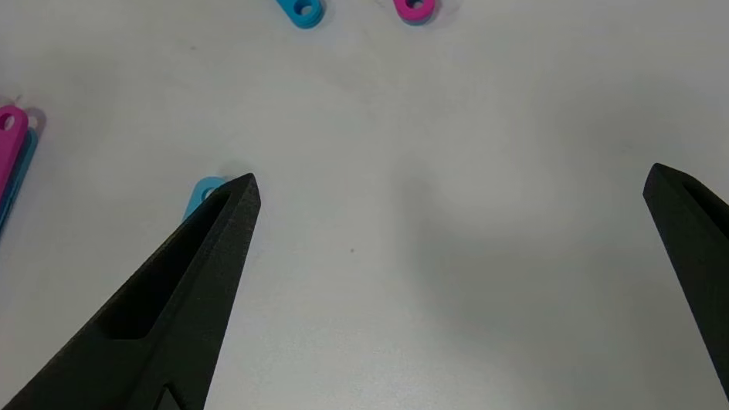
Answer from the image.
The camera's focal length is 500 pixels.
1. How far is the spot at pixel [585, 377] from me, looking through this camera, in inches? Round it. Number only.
8
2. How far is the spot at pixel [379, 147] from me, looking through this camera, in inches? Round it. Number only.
10
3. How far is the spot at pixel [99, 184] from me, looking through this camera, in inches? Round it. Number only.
11
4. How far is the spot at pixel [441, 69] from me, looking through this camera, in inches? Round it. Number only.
10
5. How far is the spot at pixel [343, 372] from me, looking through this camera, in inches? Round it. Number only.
9
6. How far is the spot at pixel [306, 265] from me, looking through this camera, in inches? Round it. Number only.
9
